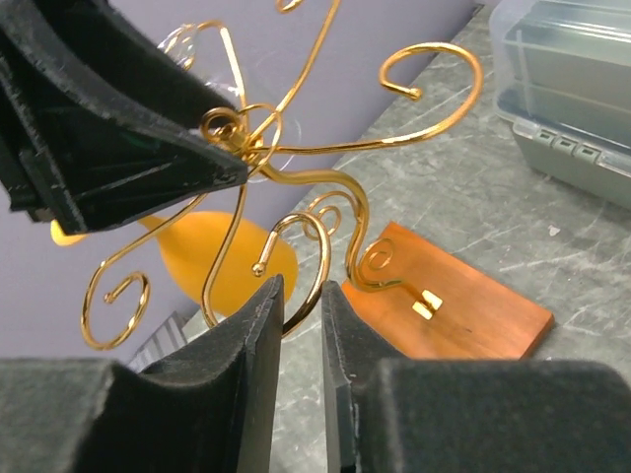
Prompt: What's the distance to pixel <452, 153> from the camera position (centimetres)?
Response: 56.5 cm or so.

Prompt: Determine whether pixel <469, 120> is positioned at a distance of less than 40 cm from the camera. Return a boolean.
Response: False

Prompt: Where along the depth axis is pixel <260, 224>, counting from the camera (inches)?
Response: Somewhere near 26.7 in.

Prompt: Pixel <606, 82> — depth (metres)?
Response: Somewhere near 0.306 m.

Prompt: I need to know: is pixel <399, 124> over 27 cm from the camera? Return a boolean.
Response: True

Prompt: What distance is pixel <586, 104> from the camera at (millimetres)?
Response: I'd say 336 mm.

